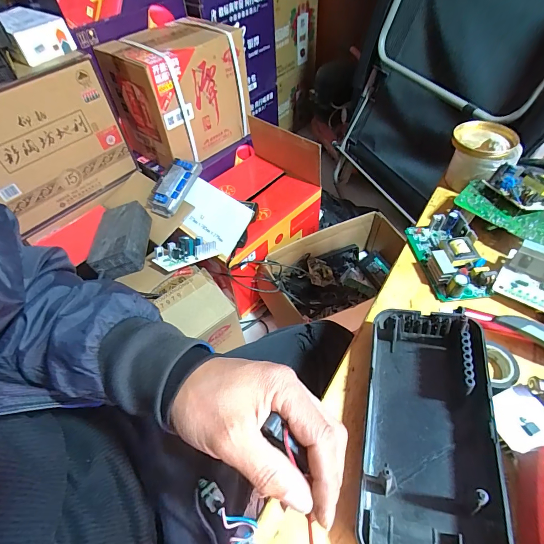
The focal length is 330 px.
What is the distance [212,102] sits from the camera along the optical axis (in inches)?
35.46

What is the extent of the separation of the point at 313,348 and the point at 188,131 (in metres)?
0.709

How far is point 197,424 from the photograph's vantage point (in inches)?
8.36

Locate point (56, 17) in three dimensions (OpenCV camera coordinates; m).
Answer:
(-0.478, -0.563, 0.724)

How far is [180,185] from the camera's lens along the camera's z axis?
0.869 m

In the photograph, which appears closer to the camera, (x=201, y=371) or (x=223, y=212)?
(x=201, y=371)

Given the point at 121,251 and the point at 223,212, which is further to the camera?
the point at 223,212

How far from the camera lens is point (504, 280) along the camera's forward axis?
0.389 meters

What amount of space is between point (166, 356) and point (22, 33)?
85.8 cm

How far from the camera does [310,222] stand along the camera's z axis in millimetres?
1019

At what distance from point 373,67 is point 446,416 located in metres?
1.049

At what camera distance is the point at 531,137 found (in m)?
0.624

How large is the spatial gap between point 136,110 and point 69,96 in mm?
154

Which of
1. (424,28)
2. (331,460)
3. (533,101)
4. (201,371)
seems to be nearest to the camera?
(331,460)

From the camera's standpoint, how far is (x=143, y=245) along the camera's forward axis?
79.6 cm

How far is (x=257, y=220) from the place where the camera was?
0.911 m

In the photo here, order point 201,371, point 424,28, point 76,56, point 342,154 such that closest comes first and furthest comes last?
point 201,371 → point 76,56 → point 424,28 → point 342,154

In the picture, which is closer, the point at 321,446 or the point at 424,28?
the point at 321,446

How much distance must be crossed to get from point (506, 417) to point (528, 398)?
0.031m

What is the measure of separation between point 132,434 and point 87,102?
0.777 meters

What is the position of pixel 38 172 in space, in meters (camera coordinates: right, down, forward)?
(-0.570, -0.243, 0.798)

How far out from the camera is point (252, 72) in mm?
1163

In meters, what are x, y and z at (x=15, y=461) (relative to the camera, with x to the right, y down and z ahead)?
(-0.192, 0.141, 0.244)
